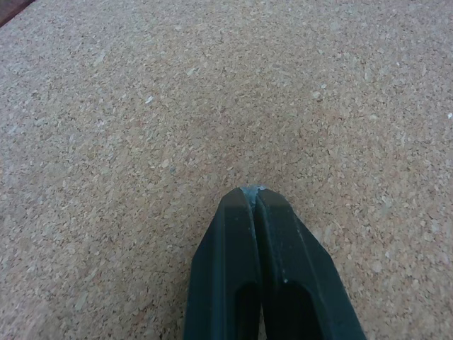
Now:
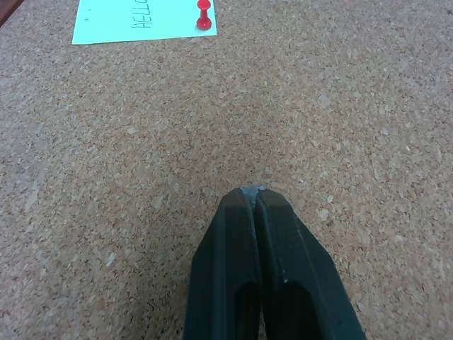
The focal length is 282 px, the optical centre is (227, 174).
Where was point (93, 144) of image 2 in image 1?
[148, 32]
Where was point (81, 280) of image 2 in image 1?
[126, 109]
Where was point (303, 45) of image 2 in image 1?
out of view
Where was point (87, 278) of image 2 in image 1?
[130, 108]
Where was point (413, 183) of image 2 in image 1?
[396, 86]
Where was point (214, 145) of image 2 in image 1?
[240, 43]
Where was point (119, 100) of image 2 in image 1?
[172, 8]
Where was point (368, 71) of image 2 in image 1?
[378, 10]
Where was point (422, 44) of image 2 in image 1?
out of view
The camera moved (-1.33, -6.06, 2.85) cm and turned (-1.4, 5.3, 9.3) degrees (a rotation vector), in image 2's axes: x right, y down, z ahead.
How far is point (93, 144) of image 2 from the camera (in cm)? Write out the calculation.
Same point in image 1: (148, 32)
Lens distortion: small
Corrected for the turn = (148, 32) rotated by (1.4, -5.3, -9.3) degrees = (94, 36)
Shift in y = 36 − 144 = -108 px
Pixels from centre = 36 − 174 = -138 px
Depth = (focal length × move down − pixels from centre × move ahead) / shift = (282 × (-6.06) − (-138) × 2.85) / (-108) = (-1708.92 − (-393.3)) / (-108) = -1315.62 / (-108) = 12.2 cm
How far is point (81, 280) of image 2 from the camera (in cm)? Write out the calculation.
Same point in image 1: (126, 109)
Lens distortion: small
Corrected for the turn = (126, 109) rotated by (1.4, -5.3, -9.3) degrees = (85, 119)
Shift in y = 119 − 280 = -161 px
Pixels from centre = 119 − 174 = -55 px
Depth = (focal length × move down − pixels from centre × move ahead) / shift = (282 × (-6.06) − (-55) × 2.85) / (-161) = (-1708.92 − (-156.75)) / (-161) = -1552.17 / (-161) = 9.6 cm
